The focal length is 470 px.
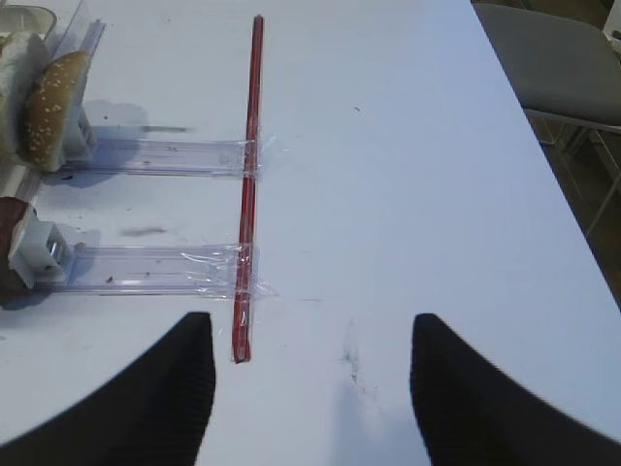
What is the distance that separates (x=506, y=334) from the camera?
0.309 meters

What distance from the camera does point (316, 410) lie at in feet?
0.888

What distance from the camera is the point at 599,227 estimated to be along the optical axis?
1423 millimetres

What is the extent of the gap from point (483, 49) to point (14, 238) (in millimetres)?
473

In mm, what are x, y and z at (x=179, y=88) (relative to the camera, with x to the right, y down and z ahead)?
(-121, -117, 430)

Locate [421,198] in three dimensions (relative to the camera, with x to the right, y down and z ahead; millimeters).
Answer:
(85, -16, 372)

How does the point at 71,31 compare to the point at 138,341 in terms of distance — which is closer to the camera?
the point at 138,341

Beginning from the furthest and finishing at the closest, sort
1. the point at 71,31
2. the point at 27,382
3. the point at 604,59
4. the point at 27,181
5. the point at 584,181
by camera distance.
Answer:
the point at 584,181, the point at 604,59, the point at 71,31, the point at 27,181, the point at 27,382

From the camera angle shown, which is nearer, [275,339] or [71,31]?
[275,339]

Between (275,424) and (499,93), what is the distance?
0.372 m

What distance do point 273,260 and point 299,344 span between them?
0.202 feet

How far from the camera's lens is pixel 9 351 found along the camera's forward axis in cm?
27.9

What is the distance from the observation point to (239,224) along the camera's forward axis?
13.40 inches

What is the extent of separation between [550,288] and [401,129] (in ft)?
0.585

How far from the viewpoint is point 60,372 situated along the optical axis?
0.900 ft

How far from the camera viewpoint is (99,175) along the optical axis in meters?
0.361

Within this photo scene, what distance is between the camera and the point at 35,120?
29.7cm

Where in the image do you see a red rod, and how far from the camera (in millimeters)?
(250,185), 363 millimeters
